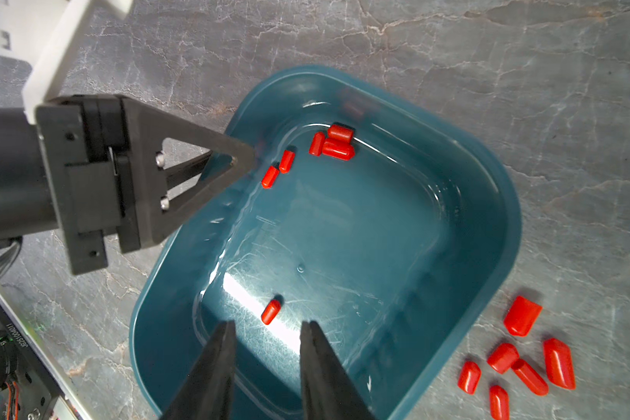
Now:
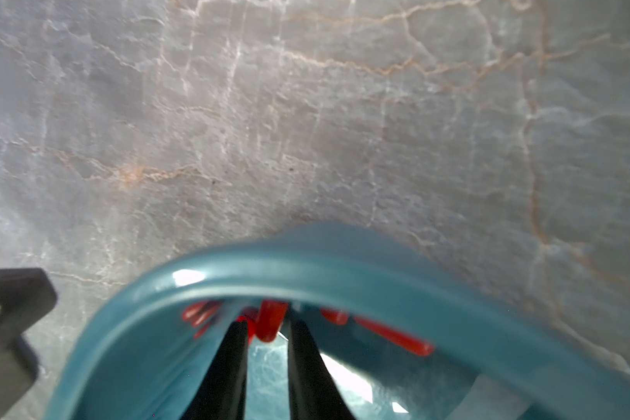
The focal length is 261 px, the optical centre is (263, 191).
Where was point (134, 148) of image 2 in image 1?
[221, 97]
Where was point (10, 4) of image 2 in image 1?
[160, 34]
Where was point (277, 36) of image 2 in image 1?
[292, 46]
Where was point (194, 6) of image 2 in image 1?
[256, 35]
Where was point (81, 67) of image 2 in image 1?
[196, 61]
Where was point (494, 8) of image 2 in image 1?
[370, 35]
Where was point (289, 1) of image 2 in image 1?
[297, 33]
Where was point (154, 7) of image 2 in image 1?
[238, 35]
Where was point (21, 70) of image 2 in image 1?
[161, 64]
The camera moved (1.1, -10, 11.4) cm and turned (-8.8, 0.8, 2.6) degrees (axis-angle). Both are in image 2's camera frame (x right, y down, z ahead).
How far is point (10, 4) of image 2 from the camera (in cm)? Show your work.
Match in image 1: (160, 34)
Lens distortion: small, but non-square pixels can throw off triangulation
Depth ~ 13.6 cm
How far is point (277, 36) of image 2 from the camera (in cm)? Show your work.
Match in image 1: (292, 46)
Lens distortion: small, but non-square pixels can throw off triangulation
Depth ~ 9.2 cm
